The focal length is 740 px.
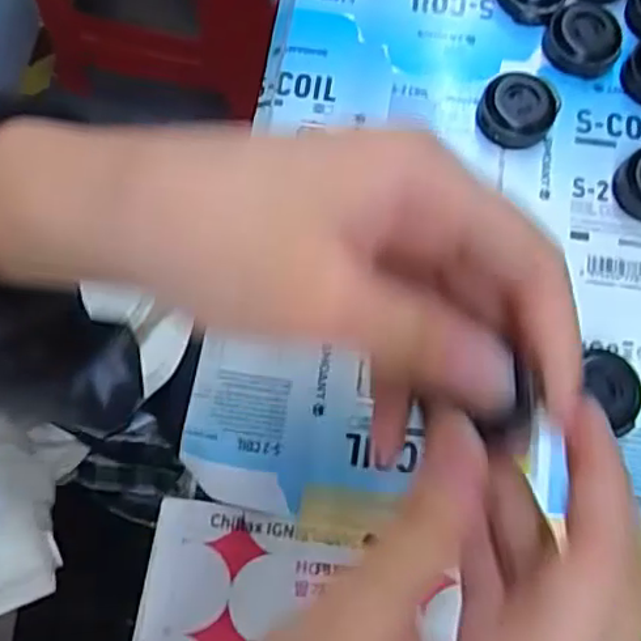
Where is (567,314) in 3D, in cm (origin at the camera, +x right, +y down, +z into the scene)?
(5.4, -0.1, 16.0)

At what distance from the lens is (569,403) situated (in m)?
0.17

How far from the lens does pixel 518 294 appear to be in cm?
16.2

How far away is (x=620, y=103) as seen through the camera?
29.4 cm

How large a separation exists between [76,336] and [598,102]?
0.22 meters

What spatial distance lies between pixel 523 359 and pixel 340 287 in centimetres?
4.7

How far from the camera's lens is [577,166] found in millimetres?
288

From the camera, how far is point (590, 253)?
0.912 feet

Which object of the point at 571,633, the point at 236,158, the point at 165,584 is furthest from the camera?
the point at 165,584

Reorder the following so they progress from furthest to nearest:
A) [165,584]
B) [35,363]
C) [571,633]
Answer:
[165,584] → [35,363] → [571,633]

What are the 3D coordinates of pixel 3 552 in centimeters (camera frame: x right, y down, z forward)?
(-9.3, 6.8, 22.4)

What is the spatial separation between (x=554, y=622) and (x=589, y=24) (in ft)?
0.80

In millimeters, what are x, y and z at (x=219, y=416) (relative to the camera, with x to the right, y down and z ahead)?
(-36, 34, 263)

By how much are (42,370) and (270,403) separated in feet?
0.28

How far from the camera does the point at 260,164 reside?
0.15 m

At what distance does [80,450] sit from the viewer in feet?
1.05

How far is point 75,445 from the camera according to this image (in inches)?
12.59

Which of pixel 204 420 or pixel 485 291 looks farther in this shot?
pixel 204 420

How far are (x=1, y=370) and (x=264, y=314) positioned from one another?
8.3 centimetres

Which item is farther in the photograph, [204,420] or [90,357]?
[204,420]

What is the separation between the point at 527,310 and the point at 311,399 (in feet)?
0.38

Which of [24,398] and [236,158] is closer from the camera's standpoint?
[236,158]

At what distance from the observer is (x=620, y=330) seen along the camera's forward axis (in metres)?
0.27
